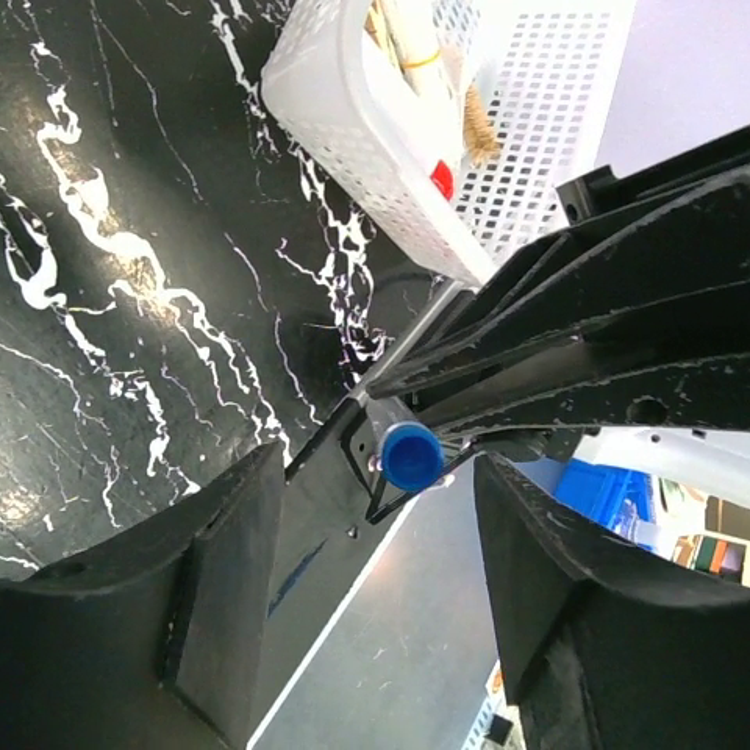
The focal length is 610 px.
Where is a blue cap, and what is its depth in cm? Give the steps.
Pixel: (410, 449)
Edge pixels: (411, 422), (411, 491)
Apparent size = 491 - 422 = 69 px
Real size ≈ 1.5 cm
Distance = focal length · real size / apparent size = 610 · 1.5 / 69 = 13.3 cm
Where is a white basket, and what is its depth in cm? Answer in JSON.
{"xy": [549, 55], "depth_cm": 51.8}
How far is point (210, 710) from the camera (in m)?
0.085
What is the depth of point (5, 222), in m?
0.251
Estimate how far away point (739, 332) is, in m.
0.148
